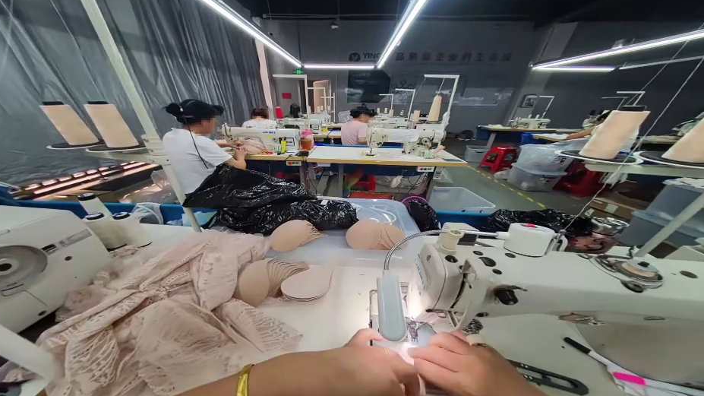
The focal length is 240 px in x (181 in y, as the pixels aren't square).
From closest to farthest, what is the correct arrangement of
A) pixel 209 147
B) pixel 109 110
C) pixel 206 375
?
pixel 206 375, pixel 109 110, pixel 209 147

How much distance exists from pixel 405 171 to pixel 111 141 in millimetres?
1664

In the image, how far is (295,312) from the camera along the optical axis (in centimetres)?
37.2

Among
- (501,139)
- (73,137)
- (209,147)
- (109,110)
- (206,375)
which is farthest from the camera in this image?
(501,139)

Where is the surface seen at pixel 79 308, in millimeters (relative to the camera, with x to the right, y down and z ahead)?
(-468, 250, 364)

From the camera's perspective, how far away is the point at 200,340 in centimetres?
30.0

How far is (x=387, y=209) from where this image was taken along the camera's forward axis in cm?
77.1

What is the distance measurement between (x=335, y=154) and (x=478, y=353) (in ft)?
5.214

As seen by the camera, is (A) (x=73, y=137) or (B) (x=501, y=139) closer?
(A) (x=73, y=137)

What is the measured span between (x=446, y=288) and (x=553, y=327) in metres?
0.329

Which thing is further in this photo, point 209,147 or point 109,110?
point 209,147

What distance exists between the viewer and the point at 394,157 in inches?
68.07

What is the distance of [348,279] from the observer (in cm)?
45.7

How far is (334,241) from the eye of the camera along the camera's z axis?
578 mm

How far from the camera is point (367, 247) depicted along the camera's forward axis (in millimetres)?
529

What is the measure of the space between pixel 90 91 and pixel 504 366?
3.486 m

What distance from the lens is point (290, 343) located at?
1.060ft

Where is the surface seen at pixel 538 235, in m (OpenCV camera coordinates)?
(0.207, 0.055, 0.270)

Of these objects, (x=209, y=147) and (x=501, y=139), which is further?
(x=501, y=139)

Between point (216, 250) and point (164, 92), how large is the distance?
12.038 feet

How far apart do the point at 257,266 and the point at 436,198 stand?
200.1 centimetres

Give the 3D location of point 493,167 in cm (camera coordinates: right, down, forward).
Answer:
(227.6, -63.3, 396.3)

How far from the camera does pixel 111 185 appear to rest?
2.467 meters
